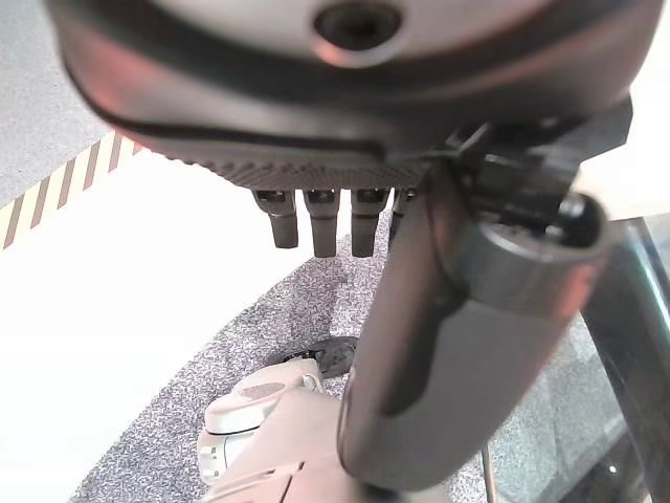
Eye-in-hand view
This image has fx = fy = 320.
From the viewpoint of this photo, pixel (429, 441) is 72 millimetres away.
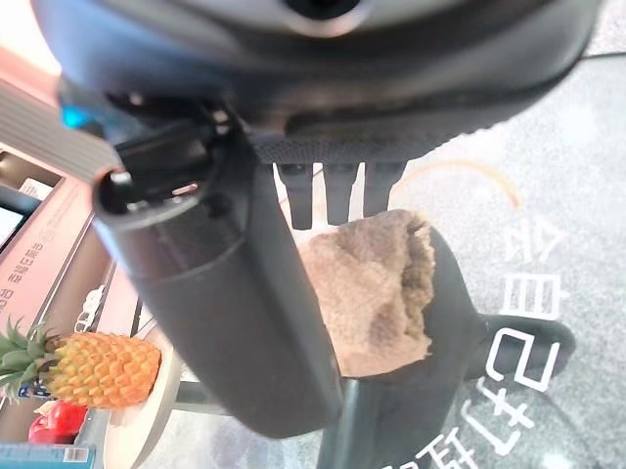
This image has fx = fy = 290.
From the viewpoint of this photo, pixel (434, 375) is 167 millimetres away.
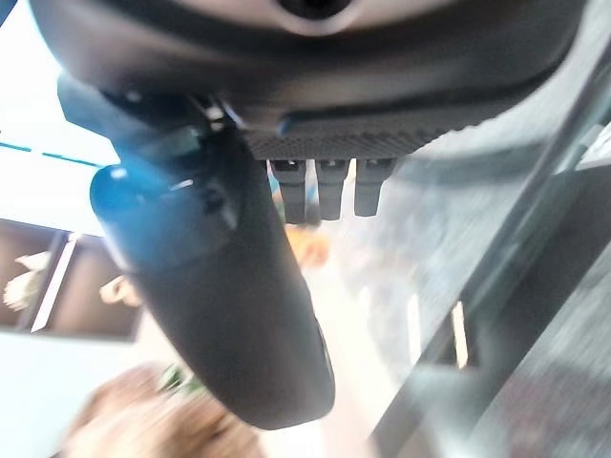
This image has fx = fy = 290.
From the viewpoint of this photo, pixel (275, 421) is 97 millimetres away.
